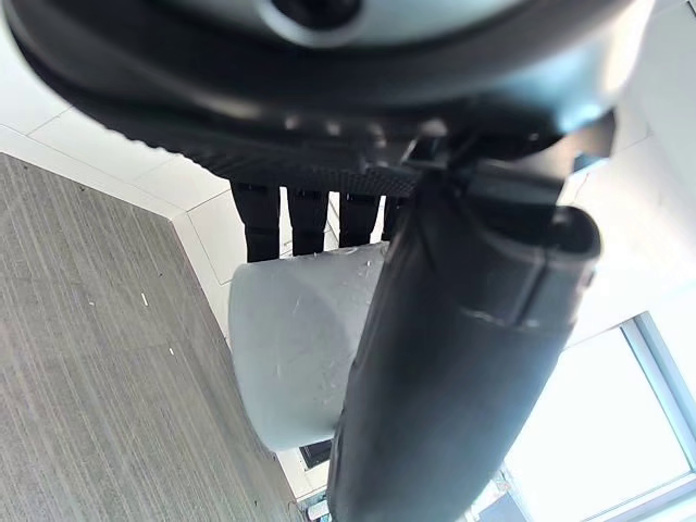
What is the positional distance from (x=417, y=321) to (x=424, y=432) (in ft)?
0.072

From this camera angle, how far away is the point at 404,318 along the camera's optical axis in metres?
0.057

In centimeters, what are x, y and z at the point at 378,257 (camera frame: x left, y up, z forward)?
(-0.6, 0.6, 12.1)

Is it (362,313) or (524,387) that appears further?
(362,313)

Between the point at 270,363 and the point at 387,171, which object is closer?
the point at 387,171

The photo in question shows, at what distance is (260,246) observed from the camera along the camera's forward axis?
0.144 meters

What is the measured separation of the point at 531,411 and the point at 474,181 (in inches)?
1.71

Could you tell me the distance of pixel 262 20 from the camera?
0.046 metres

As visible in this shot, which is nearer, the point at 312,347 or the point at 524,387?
the point at 524,387

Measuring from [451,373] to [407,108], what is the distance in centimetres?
4.2

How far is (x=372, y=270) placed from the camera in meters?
0.118

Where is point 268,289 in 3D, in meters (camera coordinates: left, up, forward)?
(0.033, -0.006, 0.116)

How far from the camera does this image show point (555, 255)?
1.87 inches

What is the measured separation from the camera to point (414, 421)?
60 millimetres

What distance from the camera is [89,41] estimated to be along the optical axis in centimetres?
4.7

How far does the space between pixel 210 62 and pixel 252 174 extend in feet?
0.139

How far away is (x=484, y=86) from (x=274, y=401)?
102 mm

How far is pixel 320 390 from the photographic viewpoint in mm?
107

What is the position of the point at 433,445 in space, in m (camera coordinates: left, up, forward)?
(-0.013, -0.032, 0.062)

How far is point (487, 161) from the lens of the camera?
50mm

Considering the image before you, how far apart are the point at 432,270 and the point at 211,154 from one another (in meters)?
0.051
